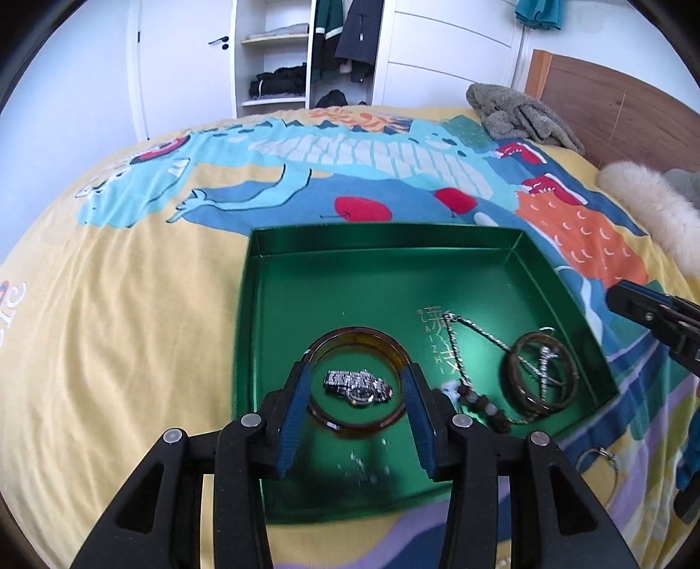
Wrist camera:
**Question:** I'd like the distance from the camera to the spot at (569, 430). Give it in cm. Round it. Leave out the unit.
**Answer:** 15

**Question:** Depth estimate for the spot at (374, 388), please. Give it in cm. Round it. Leave out the unit.
**Answer:** 16

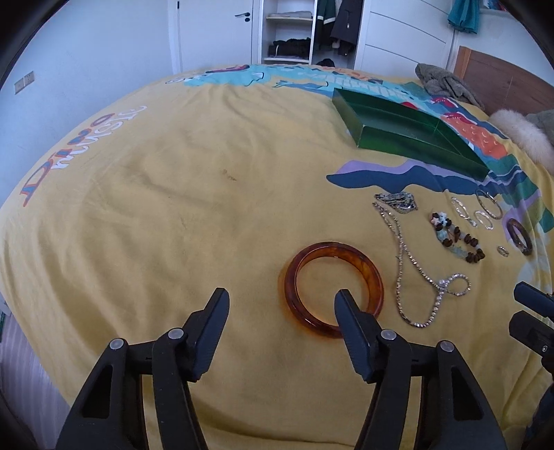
**Question:** I'd like the distance from the camera to the spot at (124, 239). Give it in cm. Round it. Leave out the unit.
**Answer:** 15

**Question:** Depth estimate for the spot at (351, 158), please. Give it in cm. Round it. Leave out the unit.
**Answer:** 25

